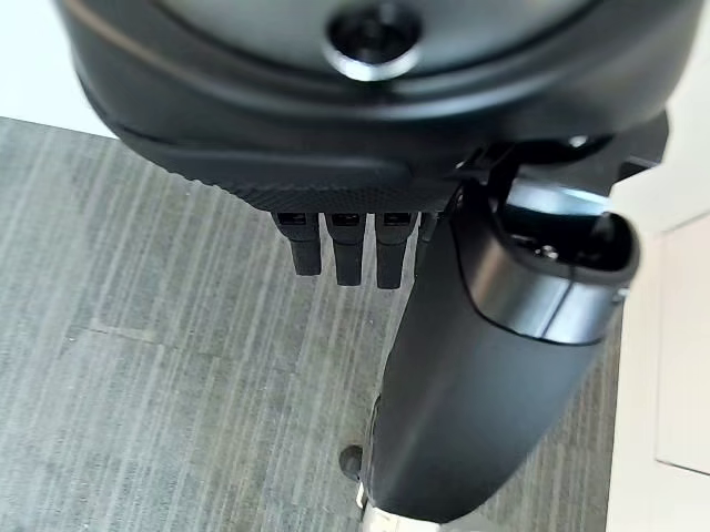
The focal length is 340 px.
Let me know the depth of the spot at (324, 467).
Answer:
It's 60 centimeters away.
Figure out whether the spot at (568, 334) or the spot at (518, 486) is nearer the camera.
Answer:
The spot at (568, 334) is nearer the lens.
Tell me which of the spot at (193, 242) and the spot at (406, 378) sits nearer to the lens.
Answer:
That would be the spot at (406, 378).
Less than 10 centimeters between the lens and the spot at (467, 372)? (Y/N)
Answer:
Y
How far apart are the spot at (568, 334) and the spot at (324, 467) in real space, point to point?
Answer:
My estimate is 64 centimeters.
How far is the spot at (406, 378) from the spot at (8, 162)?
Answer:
About 103 centimeters apart.
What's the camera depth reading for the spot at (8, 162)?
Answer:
Close to 70 centimeters.
